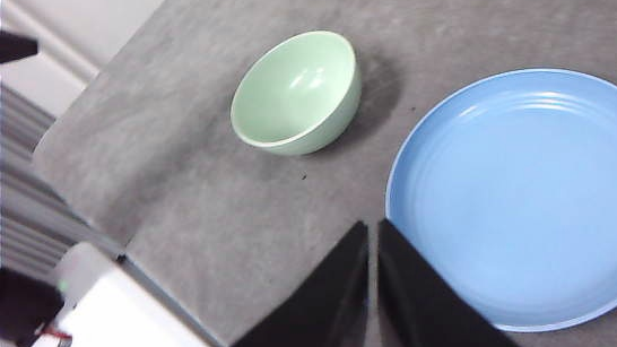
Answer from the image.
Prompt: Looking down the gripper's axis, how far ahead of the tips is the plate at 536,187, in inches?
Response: 8.7 inches

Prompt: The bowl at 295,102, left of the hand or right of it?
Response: left

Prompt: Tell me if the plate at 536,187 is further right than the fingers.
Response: yep

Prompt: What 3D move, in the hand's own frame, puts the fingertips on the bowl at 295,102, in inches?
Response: left: 3.2 inches; down: 4.4 inches; forward: 16.0 inches

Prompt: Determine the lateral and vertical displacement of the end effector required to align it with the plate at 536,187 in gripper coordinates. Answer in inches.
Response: right: 4.7 inches; down: 4.4 inches

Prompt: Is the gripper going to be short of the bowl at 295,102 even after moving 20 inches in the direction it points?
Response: nope

